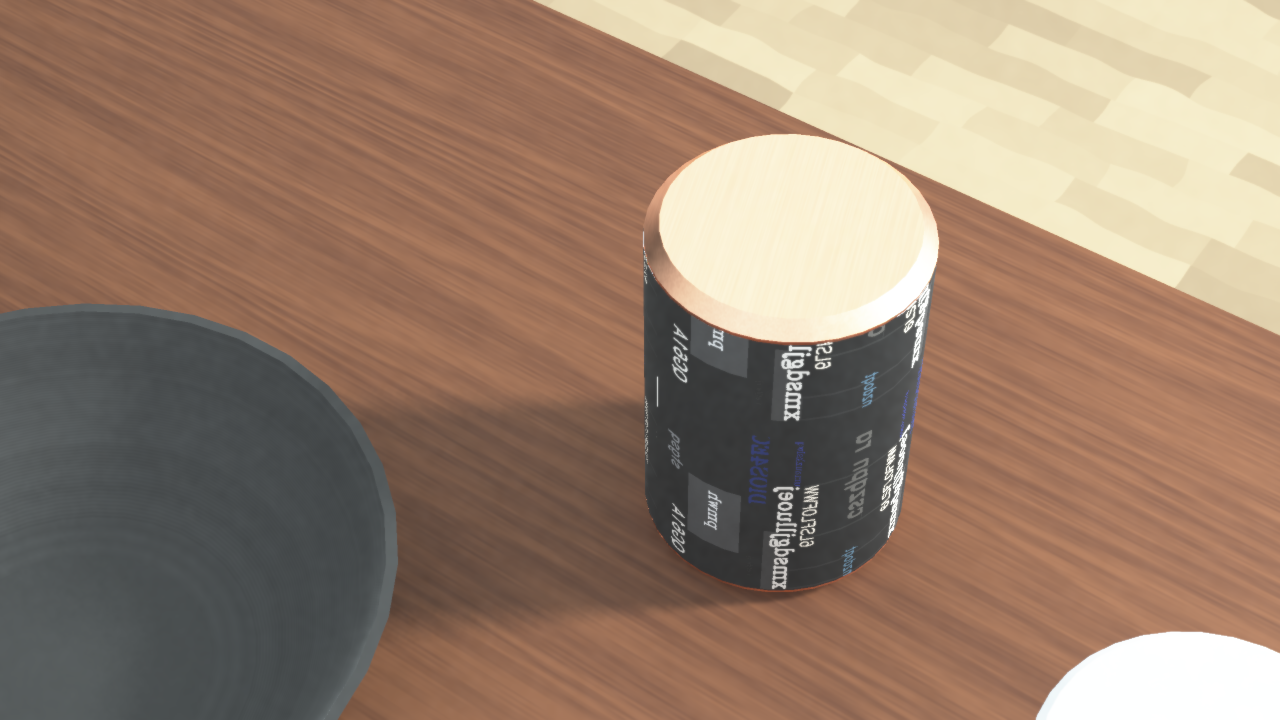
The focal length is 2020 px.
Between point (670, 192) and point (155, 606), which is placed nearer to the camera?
point (670, 192)

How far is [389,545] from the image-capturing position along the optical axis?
51.3cm

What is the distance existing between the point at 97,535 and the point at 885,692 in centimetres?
22.5

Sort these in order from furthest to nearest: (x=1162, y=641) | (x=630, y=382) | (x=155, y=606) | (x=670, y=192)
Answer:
(x=630, y=382) > (x=155, y=606) > (x=670, y=192) > (x=1162, y=641)

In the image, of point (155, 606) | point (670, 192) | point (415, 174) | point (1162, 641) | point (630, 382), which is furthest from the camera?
point (415, 174)

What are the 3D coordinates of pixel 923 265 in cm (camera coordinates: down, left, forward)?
(-2.3, -7.0, 49.5)

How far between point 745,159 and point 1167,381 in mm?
173

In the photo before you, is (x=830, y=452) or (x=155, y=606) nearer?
(x=830, y=452)

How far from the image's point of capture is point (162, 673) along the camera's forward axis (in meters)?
0.54

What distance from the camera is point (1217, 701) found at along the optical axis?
15.35 inches

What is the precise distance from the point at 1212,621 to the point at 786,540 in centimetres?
12.1

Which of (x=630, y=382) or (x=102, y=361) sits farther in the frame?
(x=630, y=382)

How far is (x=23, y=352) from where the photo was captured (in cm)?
57.1

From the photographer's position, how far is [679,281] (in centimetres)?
49.1

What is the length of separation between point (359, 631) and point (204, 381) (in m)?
0.10

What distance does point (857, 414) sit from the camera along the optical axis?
507mm

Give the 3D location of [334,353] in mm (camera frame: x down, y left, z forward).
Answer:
(-2, 94, 624)

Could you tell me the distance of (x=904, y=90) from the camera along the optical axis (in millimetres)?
1844

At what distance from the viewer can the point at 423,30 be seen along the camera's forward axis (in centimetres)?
72.9

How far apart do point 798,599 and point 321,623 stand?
5.16 inches

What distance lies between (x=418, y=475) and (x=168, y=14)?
0.24 m

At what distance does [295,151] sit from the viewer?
27.00 inches

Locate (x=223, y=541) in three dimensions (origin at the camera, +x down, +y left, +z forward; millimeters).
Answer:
(51, 117, 565)
